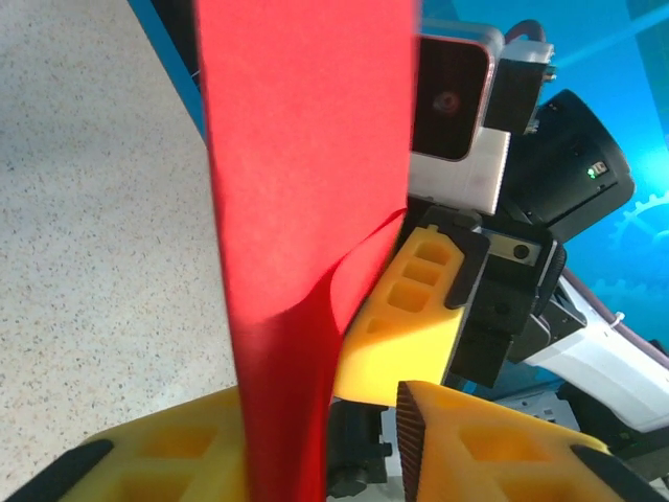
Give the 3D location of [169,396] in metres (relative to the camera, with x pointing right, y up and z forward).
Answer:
(-0.160, -0.142, 0.393)

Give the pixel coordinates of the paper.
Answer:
(303, 157)

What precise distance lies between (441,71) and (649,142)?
62.9 cm

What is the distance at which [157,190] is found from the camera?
48.8cm

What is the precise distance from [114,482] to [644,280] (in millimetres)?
840

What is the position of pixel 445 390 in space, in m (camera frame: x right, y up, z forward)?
(0.022, -0.028, 0.081)

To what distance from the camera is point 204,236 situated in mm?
539

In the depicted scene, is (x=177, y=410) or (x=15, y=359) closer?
(x=177, y=410)

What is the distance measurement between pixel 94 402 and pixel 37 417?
0.04 metres

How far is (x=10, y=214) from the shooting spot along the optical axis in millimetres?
321

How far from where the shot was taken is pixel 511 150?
0.691ft

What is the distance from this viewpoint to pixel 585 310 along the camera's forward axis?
309 mm

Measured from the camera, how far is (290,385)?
0.07 metres

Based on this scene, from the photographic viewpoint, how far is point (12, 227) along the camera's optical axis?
318 mm

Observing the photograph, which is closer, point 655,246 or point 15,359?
point 15,359

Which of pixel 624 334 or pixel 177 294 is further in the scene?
pixel 177 294

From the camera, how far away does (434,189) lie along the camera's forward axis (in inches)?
6.63

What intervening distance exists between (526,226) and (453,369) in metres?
0.07
